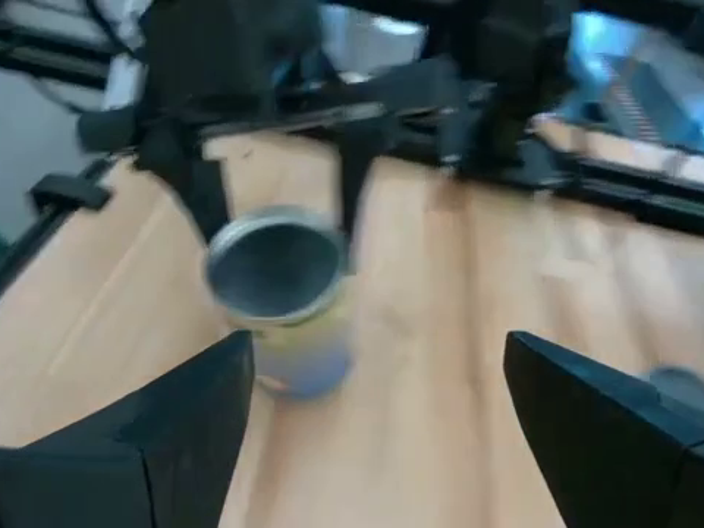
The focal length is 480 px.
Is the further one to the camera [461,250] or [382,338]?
[461,250]

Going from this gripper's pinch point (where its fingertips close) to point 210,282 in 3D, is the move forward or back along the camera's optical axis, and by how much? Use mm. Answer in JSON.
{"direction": "forward", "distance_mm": 113}

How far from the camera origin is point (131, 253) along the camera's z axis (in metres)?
0.358

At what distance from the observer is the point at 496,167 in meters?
0.501

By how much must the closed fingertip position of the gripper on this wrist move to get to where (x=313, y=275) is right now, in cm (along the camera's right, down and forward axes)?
(-2.7, -1.4, 12.0)

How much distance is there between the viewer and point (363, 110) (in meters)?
0.222

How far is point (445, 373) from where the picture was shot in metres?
0.337

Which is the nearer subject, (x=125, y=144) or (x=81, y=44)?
(x=125, y=144)

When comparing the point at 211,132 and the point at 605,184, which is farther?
the point at 605,184

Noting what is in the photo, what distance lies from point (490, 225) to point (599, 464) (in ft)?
1.341

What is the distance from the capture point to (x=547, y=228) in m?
0.481

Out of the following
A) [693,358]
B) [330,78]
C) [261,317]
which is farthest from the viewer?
[693,358]

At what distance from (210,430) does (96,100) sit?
52.0 cm

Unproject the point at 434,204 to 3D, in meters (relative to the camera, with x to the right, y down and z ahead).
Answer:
(0.081, -0.058, 0.473)

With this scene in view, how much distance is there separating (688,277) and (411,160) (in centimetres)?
29.7

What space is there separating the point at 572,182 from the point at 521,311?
0.208m

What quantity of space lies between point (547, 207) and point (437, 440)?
307mm

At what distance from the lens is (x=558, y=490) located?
0.087 m

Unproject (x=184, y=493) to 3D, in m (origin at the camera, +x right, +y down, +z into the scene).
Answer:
(-0.025, 0.034, 0.069)

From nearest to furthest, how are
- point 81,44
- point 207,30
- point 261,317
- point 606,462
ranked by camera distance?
point 606,462 < point 207,30 < point 261,317 < point 81,44

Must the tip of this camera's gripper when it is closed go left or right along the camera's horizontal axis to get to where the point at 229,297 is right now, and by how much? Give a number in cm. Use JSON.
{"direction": "left", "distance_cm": 6.5}

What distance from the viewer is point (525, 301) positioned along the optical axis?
0.403m

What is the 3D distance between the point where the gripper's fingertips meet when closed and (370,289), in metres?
0.270

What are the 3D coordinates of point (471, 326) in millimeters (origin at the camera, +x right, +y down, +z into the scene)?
(93, 48, 372)

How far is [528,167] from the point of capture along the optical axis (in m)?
0.507

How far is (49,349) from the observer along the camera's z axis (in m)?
0.292

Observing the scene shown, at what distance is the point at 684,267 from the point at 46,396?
0.556m
